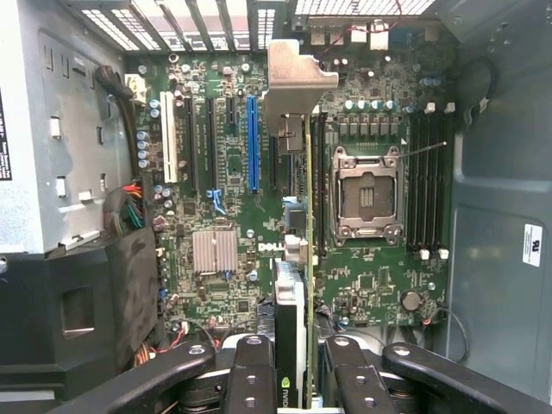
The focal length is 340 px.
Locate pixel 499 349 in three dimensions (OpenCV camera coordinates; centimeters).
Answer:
(19.2, 11.9, 28.7)

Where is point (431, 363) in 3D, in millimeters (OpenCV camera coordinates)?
(44, 42, 94)

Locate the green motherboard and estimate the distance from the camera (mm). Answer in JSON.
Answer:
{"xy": [216, 172], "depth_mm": 341}

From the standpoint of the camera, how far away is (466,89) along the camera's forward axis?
0.32 meters

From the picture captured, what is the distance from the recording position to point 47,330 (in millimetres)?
206

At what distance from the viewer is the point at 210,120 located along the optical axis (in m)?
0.33

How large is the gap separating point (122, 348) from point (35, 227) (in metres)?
0.11

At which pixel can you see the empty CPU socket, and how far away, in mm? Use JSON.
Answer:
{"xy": [368, 194], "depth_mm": 348}

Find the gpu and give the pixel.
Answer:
[306, 259]

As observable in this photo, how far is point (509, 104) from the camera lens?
0.893 ft

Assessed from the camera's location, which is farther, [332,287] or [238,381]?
[332,287]

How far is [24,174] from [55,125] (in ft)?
0.13

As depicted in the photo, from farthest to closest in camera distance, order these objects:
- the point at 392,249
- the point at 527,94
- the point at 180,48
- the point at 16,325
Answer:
the point at 392,249, the point at 180,48, the point at 527,94, the point at 16,325

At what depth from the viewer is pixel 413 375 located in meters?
0.09

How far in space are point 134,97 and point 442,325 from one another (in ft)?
1.29

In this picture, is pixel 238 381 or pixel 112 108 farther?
pixel 112 108

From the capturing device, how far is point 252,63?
1.082 ft

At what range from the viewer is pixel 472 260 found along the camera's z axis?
1.064 ft

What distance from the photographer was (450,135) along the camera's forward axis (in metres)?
0.34

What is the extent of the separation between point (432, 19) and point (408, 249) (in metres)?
0.22
